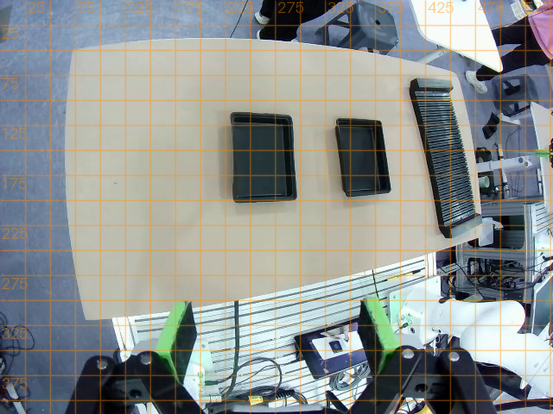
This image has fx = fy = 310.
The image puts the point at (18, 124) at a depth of 1138 mm.
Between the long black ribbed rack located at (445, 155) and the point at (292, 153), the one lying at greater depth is the long black ribbed rack located at (445, 155).
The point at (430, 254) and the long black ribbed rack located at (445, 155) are 370 mm apart.
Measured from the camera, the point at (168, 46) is 603 mm away.
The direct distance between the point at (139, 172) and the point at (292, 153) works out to 327 mm.
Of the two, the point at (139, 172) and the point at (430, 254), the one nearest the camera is the point at (139, 172).
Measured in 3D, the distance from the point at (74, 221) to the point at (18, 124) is 1176 mm.
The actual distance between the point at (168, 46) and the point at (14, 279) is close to 1394 mm.
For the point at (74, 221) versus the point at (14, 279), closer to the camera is the point at (74, 221).
